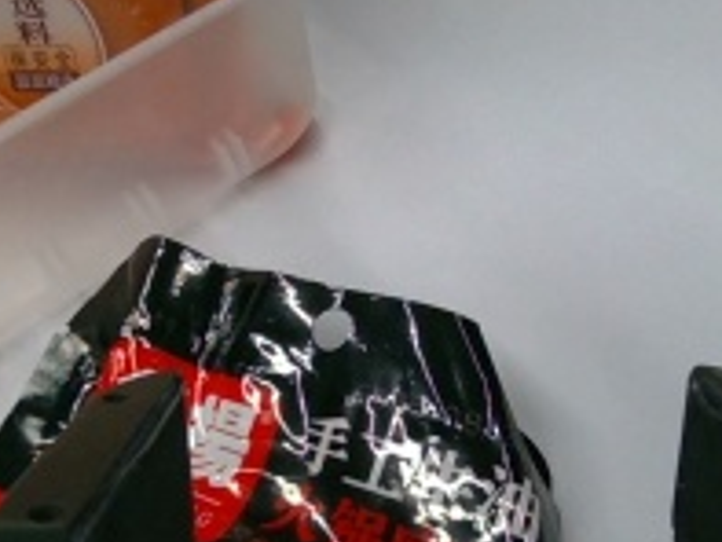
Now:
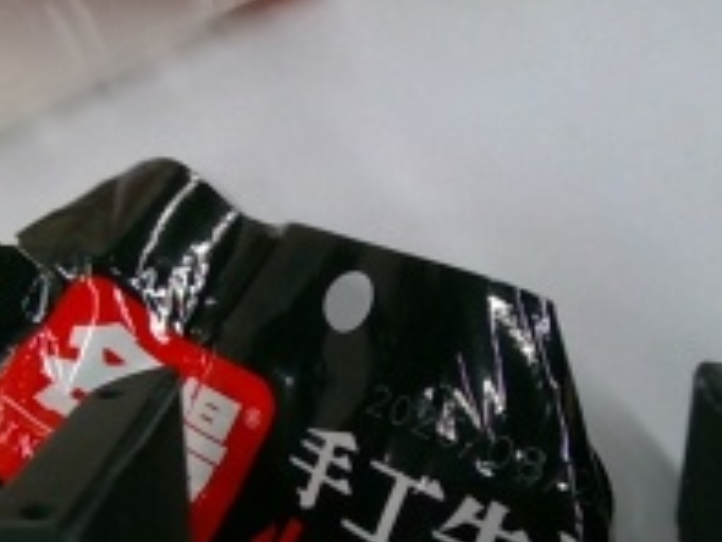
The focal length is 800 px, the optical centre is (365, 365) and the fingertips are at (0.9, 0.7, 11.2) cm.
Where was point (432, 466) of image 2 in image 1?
[404, 432]
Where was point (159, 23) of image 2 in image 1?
[201, 193]
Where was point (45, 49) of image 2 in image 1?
[124, 222]
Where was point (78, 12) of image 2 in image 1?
[145, 194]
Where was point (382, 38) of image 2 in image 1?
[363, 174]
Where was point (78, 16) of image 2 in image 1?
[145, 196]
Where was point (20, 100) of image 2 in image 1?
[107, 258]
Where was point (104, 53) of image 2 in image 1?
[164, 218]
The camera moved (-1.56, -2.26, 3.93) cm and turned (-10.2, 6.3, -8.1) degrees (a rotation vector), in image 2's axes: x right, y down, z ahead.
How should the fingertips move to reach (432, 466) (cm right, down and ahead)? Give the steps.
In image 1: (404, 432)
Lens distortion: small
Without the rotation = (404, 432) rotated by (10.2, -6.3, 8.1) degrees = (316, 288)
Disparity in y = 288 - 466 = -178 px
Pixels from centre = 288 - 365 = -77 px
Depth = (focal length · move down - pixels from centre · move ahead) / disparity = (800 · (-2.26) - (-77) · 3.93) / (-178) = (-1808 - (-302.61)) / (-178) = -1505.39 / (-178) = 8.5 cm
Right of the camera = (x - centre x) · depth / focal length = (432 - 365) · 8.5 / 800 = 0.7 cm
Down from the camera = (y - centre y) · depth / focal length = (466 - 365) · 8.5 / 800 = 1.1 cm
From the fingertips = (right, down, depth) - fingertips = (0.7, 1.1, 8.5) - (0.9, 0.7, 11.2) = (-0.2, 0.4, -2.7) cm
If I closed now, would that point be between the fingertips? maybe
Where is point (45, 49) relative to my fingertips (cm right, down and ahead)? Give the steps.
In image 1: (124, 222)
Lens distortion: small
Without the rotation = (124, 222) rotated by (10.2, -6.3, 8.1) degrees = (44, 16)
Disparity in y = 16 - 49 = -33 px
Pixels from centre = 16 - 365 = -349 px
Depth = (focal length · move down - pixels from centre · move ahead) / disparity = (800 · (-2.26) - (-349) · 3.93) / (-33) = (-1808 - (-1371.57)) / (-33) = -436.43 / (-33) = 13.2 cm
Right of the camera = (x - centre x) · depth / focal length = (45 - 365) · 13.2 / 800 = -5.3 cm
Down from the camera = (y - centre y) · depth / focal length = (49 - 365) · 13.2 / 800 = -5.2 cm
From the fingertips = (right, down, depth) - fingertips = (-5.3, -5.2, 13.2) - (0.9, 0.7, 11.2) = (-6.2, -5.9, 2.0) cm
If I closed now, would that point be between the fingertips? no
